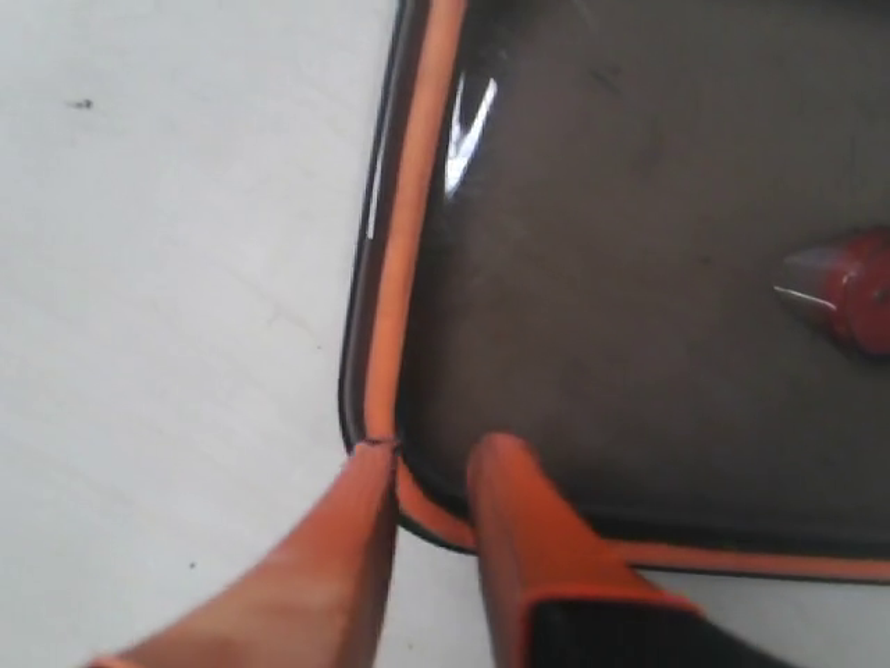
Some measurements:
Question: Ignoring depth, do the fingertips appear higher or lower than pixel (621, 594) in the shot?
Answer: higher

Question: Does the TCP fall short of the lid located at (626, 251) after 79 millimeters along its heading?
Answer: no

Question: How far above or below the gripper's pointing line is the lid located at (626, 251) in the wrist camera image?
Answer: 27 millimeters up

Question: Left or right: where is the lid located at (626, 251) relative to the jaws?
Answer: right

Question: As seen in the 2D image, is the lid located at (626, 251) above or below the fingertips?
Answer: above

